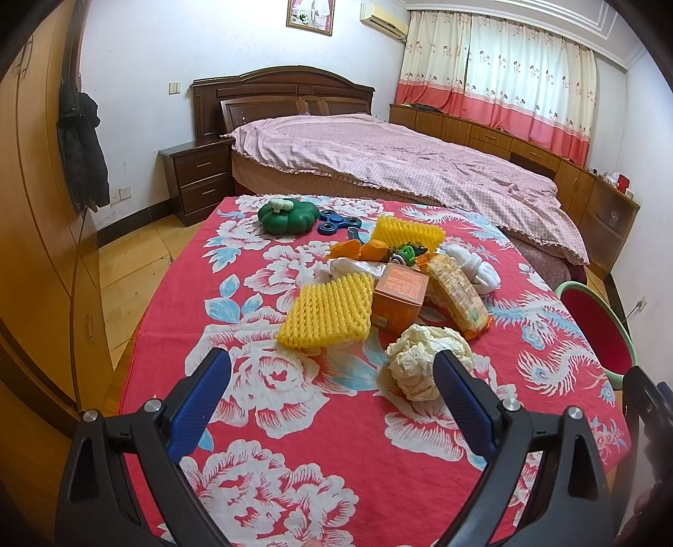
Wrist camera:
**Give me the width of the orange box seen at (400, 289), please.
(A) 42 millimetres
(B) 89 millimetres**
(A) 42 millimetres

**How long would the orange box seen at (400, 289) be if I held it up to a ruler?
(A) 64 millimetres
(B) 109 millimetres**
(A) 64 millimetres

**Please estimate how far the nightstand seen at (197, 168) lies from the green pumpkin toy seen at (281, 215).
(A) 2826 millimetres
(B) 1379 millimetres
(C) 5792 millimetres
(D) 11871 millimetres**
(B) 1379 millimetres

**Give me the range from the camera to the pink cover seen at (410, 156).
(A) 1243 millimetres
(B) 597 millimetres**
(A) 1243 millimetres

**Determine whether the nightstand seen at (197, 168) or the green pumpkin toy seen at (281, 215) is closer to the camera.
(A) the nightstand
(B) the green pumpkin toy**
(B) the green pumpkin toy

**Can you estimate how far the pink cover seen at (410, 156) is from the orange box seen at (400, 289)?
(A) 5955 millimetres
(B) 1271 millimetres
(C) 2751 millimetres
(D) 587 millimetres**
(B) 1271 millimetres

